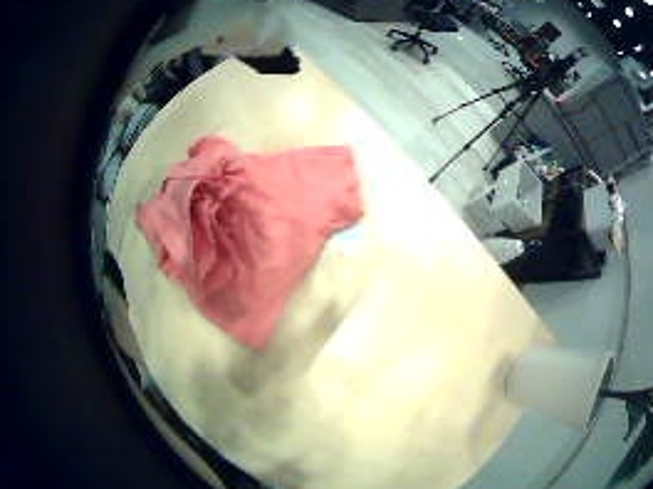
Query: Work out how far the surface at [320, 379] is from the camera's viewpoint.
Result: 26.3 cm
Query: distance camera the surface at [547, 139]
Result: 61.6 cm
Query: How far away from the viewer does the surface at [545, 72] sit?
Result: 23.2 cm
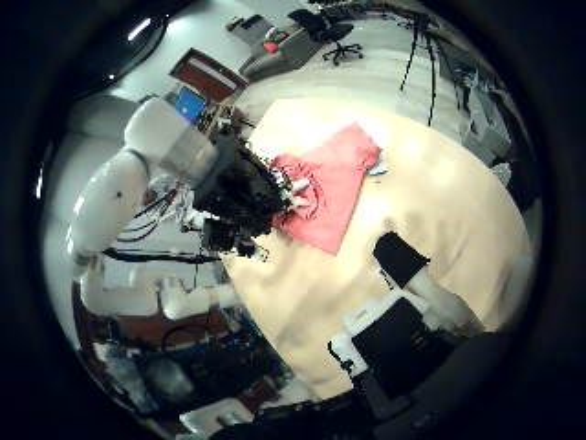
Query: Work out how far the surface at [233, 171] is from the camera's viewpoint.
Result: 17.0 cm
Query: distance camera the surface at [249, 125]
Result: 155.3 cm
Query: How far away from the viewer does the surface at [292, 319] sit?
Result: 32.9 cm
